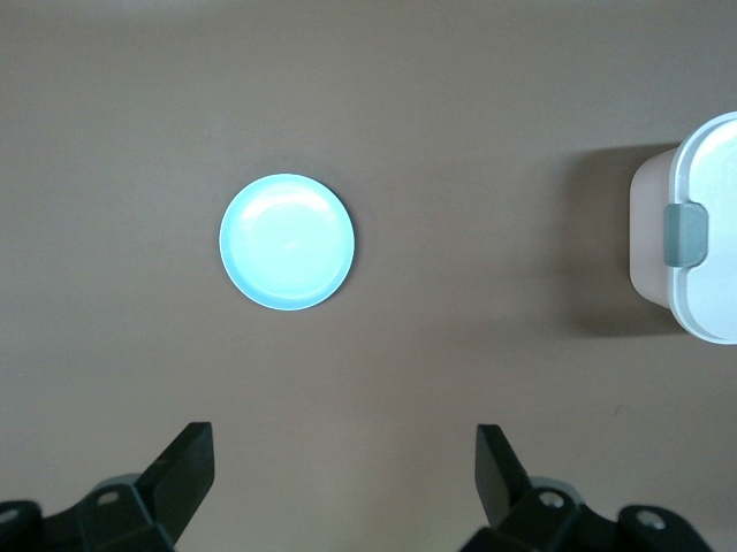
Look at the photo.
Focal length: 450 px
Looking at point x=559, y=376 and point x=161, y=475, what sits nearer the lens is point x=161, y=475.
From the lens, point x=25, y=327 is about 660 millimeters away.
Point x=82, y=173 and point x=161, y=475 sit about 654 millimeters from each other.
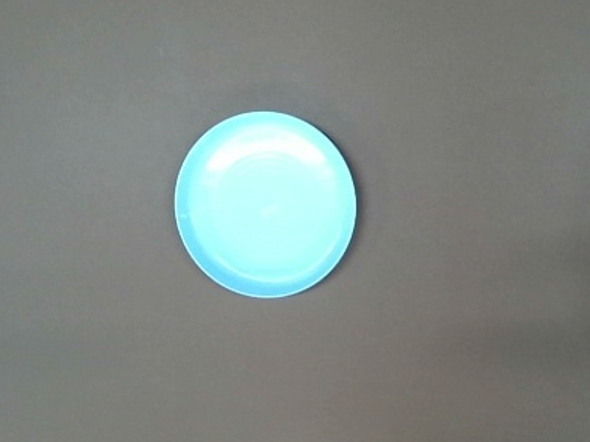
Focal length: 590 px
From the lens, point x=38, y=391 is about 681 millimeters away.
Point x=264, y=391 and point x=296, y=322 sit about 87 millimeters from each other.
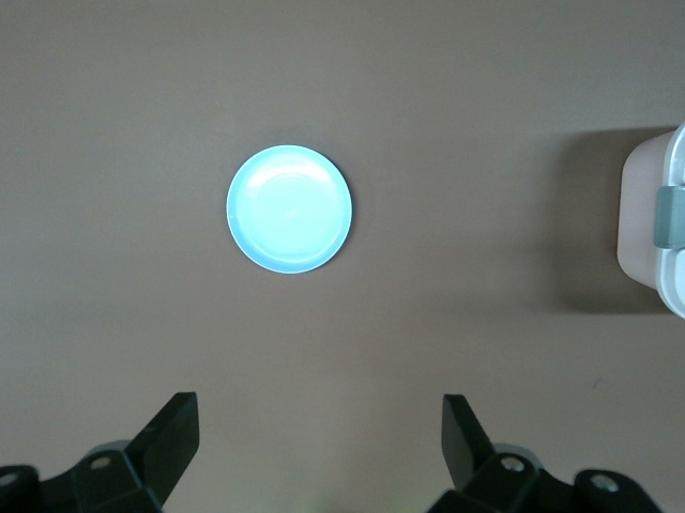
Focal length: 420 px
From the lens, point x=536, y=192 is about 581 millimeters away.
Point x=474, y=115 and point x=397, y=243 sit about 207 millimeters from each other.
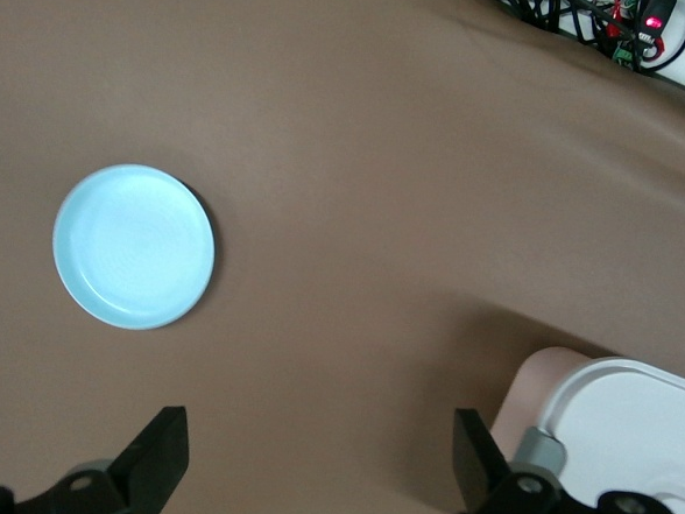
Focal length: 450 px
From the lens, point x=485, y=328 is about 522 millimeters away.
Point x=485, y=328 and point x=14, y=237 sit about 566 millimeters from each other.
